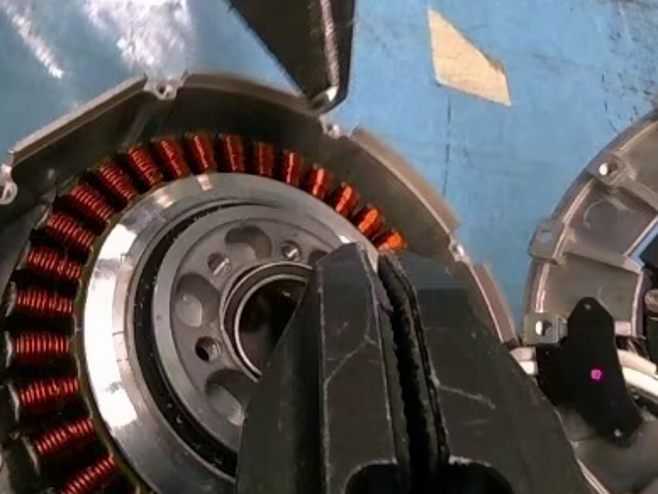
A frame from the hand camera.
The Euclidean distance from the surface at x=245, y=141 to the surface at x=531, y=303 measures 5.9 centimetres.
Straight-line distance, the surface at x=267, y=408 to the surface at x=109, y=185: 5.6 centimetres.
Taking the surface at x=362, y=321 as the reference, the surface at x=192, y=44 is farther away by 8.5 centimetres.
